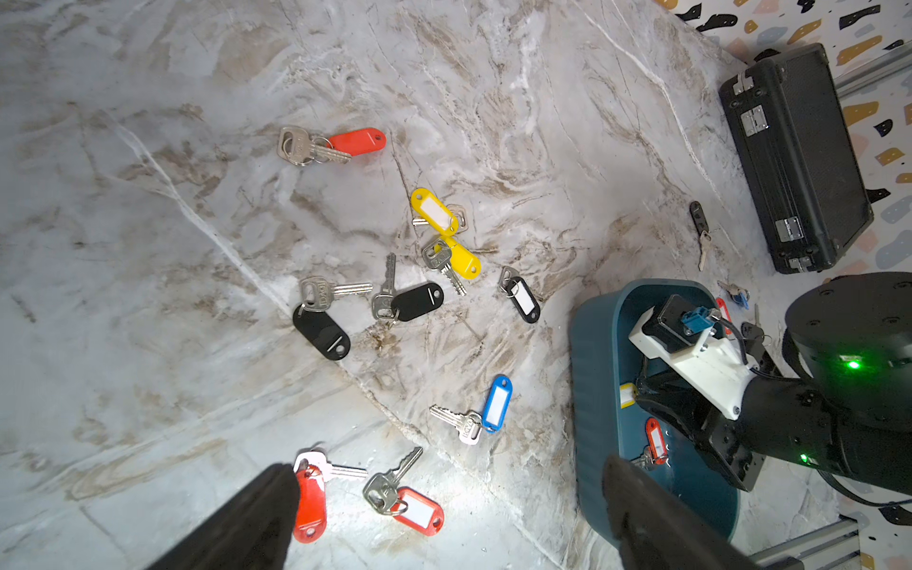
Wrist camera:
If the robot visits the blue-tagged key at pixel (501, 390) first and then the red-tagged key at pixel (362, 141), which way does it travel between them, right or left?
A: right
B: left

B

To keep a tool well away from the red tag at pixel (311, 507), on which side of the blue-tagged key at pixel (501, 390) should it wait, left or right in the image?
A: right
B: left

A

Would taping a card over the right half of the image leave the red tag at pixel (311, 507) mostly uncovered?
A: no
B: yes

B

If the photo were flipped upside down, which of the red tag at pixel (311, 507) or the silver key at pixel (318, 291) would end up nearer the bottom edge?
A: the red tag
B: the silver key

B

